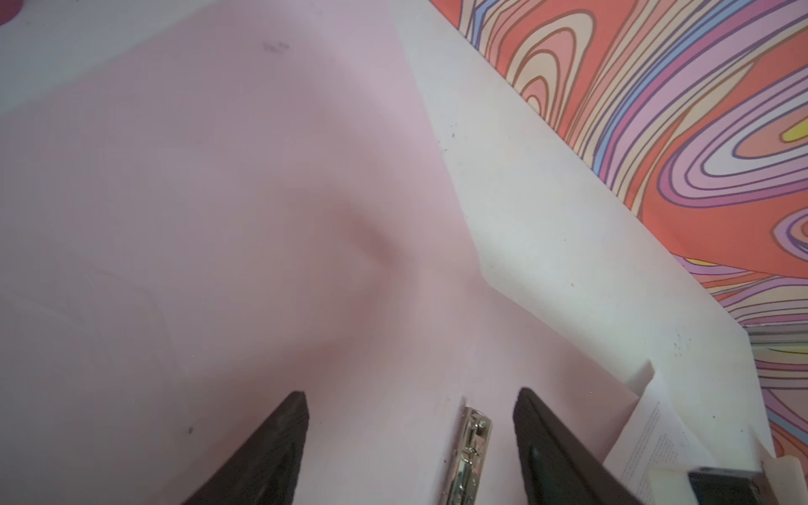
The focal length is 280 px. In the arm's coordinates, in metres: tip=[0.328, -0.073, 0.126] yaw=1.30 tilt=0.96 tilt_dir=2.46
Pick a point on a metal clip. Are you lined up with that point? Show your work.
Metal clip: pixel (461, 486)
Going straight down, the gripper lands at: (318, 391)
Error right in the image ≈ 0.109 m
Error up in the image ≈ -0.062 m
Image right, in the arm's axes = (cos(yaw), sin(yaw)) = (cos(1.30), sin(1.30)) = (0.267, 0.964)
Image up, in the arm's axes = (-sin(yaw), cos(yaw)) = (-0.964, 0.267)
Move = error right × image right + error up × image up = 0.109 × (0.267, 0.964) + (-0.062) × (-0.964, 0.267) = (0.089, 0.089) m
Goal = tip + move = (0.328, -0.073) + (0.089, 0.089) = (0.417, 0.016) m
Length of the move = √(0.089² + 0.089²) = 0.126 m
Lined up (within 0.02 m)? 0.126 ≥ 0.02, so no
